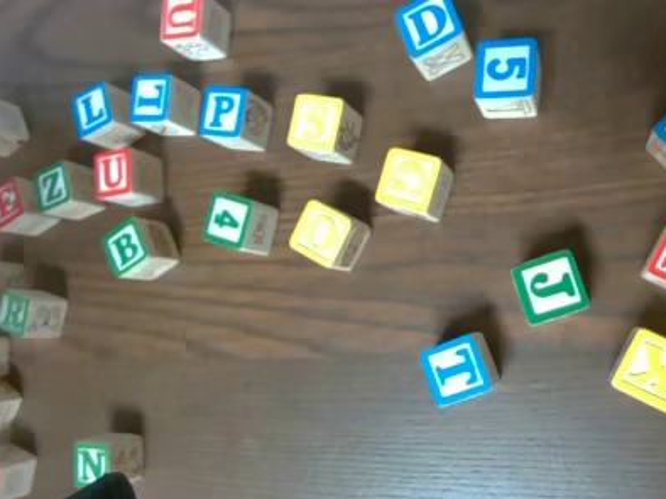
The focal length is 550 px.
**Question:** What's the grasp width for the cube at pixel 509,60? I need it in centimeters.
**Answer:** 3.2cm

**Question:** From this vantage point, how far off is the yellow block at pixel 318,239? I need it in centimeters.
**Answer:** 30.5cm

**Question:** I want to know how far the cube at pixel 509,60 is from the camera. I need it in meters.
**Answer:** 0.273m

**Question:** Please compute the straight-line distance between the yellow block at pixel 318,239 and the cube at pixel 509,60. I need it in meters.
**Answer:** 0.136m

